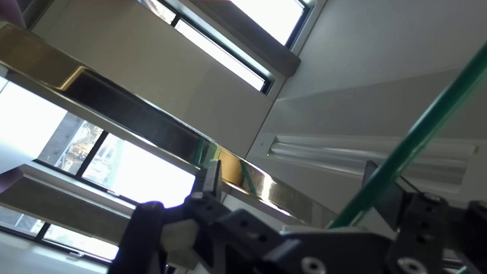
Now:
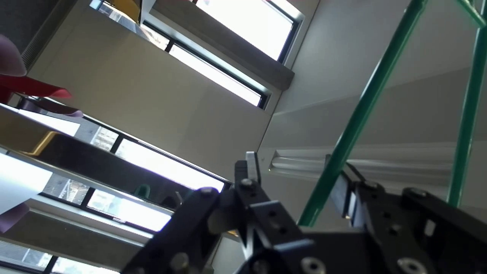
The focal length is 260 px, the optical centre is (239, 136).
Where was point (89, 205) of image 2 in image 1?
[84, 176]
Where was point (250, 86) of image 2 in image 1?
[255, 70]
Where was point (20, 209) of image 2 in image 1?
[14, 174]
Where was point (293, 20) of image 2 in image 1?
[305, 5]
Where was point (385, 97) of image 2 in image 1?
[395, 90]
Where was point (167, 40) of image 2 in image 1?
[173, 14]
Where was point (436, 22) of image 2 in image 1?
[454, 17]
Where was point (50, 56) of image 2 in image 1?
[51, 20]
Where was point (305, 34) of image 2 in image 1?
[316, 21]
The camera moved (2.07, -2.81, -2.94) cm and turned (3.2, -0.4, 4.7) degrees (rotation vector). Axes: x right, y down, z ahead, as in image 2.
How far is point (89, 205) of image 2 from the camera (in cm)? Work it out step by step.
In image 1: (84, 176)
Lens distortion: small
With the camera's turn undone = (84, 176) rotated by (-3.2, 0.4, -4.7) degrees = (89, 203)
Disparity in y = 203 - 205 = -2 px, too small to triangulate
Depth by eye: about 319.3 cm
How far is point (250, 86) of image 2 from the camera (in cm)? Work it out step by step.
In image 1: (255, 70)
Lens distortion: small
With the camera's turn undone = (255, 70) rotated by (-3.2, 0.4, -4.7) degrees = (252, 84)
Disparity in x = 252 - 250 = 2 px, too small to triangulate
Depth by eye: about 405.6 cm
